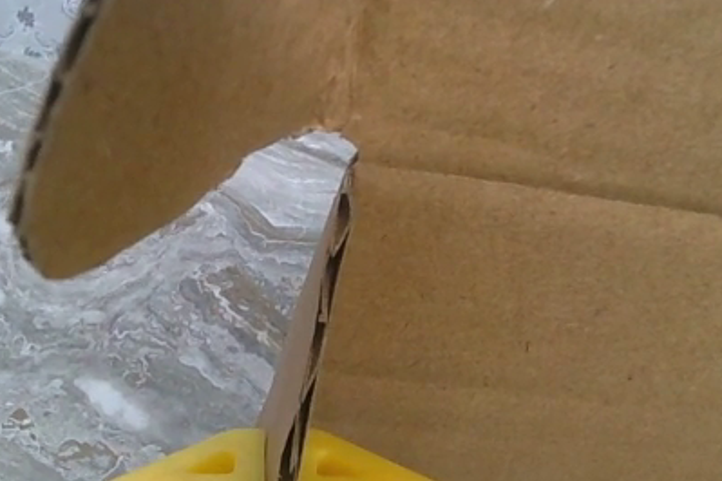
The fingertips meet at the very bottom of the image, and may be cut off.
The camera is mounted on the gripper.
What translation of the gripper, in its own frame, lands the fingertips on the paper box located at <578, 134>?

Right by 3.7 centimetres; up by 4.2 centimetres; forward by 1.4 centimetres.

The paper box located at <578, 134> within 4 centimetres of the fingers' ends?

No.

